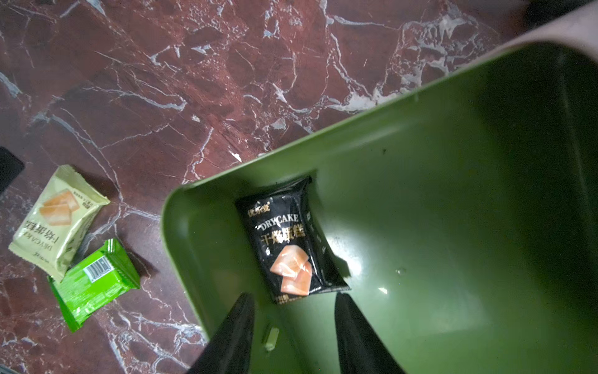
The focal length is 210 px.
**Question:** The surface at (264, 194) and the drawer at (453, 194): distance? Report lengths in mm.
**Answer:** About 114 mm.

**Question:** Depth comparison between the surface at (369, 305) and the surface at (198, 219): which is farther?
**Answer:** The surface at (369, 305).

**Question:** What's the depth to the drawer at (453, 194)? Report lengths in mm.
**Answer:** About 124 mm.

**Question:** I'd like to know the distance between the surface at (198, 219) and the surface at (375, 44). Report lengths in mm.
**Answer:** About 203 mm.

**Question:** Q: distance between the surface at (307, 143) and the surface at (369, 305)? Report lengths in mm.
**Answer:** About 113 mm.

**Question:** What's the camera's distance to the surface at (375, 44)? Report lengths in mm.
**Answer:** About 192 mm.

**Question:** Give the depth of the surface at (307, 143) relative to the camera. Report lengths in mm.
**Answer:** About 107 mm.

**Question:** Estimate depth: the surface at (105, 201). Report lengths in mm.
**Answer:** About 192 mm.

